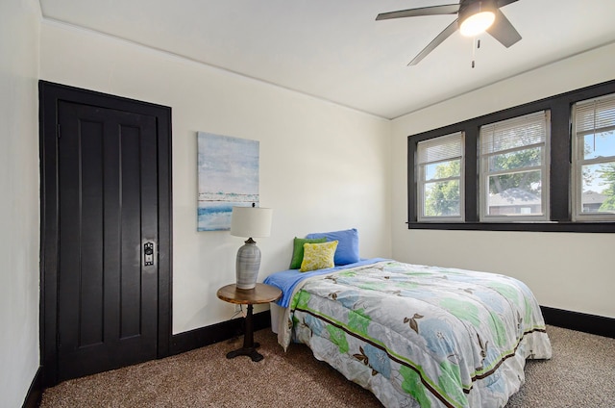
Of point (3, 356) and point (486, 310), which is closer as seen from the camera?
point (3, 356)

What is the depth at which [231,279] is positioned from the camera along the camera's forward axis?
9.26ft

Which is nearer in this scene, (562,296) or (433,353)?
(433,353)

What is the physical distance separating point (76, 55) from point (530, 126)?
4.46m

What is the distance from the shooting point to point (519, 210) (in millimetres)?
3223

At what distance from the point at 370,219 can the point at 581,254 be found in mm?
2304

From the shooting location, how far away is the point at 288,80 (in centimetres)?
315

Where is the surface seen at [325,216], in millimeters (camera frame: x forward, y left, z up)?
(3650, -233, -158)

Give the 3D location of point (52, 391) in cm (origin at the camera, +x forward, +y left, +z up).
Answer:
(192, 176, -129)

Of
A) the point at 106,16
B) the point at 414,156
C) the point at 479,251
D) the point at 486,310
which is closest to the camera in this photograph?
the point at 486,310

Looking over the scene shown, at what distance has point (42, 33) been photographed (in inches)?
81.1

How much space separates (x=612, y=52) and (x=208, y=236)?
13.7 feet

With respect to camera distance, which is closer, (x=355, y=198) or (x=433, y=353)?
(x=433, y=353)

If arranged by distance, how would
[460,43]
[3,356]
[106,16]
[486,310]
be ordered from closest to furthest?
[3,356] < [486,310] < [106,16] < [460,43]

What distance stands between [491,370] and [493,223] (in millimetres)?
2243

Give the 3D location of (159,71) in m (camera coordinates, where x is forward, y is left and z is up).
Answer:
(2.52, 1.34, 1.20)

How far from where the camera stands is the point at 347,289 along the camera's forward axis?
2188 millimetres

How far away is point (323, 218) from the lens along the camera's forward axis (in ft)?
11.9

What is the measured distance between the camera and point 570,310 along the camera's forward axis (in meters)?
2.80

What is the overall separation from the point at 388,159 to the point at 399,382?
11.6ft

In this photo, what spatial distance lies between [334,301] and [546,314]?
2501 millimetres

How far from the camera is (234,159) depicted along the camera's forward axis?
2.87 meters

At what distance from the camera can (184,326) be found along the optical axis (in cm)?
254
